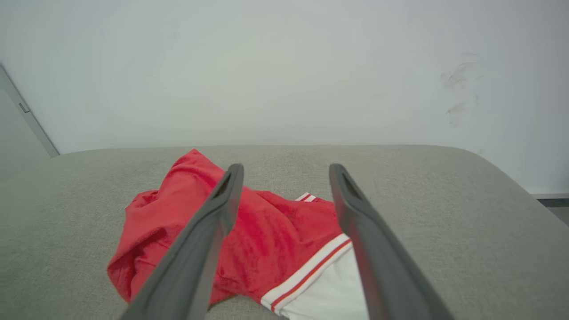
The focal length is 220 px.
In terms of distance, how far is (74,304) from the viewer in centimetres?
21.8

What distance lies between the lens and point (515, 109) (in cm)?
56.9

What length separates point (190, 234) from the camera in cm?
6.9

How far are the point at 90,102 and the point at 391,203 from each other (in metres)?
0.908

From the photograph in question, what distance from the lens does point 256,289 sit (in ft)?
0.649

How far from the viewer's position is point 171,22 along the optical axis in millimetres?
552

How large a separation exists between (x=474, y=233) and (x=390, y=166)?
0.160 m

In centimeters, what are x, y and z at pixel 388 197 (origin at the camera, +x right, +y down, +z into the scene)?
(15.5, 6.1, 32.1)

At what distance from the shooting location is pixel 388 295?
0.057m

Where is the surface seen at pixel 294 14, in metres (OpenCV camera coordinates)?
(0.026, -0.345, 0.520)

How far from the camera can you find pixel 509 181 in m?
0.360

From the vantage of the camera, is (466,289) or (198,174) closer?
(466,289)

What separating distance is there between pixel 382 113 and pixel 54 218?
0.738 meters

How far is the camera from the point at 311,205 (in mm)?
281

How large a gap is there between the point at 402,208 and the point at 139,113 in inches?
30.23

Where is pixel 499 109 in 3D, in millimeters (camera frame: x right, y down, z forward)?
(596, -131, 575)

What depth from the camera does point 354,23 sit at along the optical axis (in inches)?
20.41

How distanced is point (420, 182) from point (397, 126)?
323 mm

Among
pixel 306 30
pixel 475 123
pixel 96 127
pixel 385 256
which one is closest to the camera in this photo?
pixel 385 256

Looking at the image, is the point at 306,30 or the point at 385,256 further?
the point at 306,30

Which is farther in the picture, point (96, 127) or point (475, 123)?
point (96, 127)

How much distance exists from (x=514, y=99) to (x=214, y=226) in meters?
0.830

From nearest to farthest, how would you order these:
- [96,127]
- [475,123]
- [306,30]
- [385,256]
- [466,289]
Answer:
[385,256]
[466,289]
[306,30]
[475,123]
[96,127]
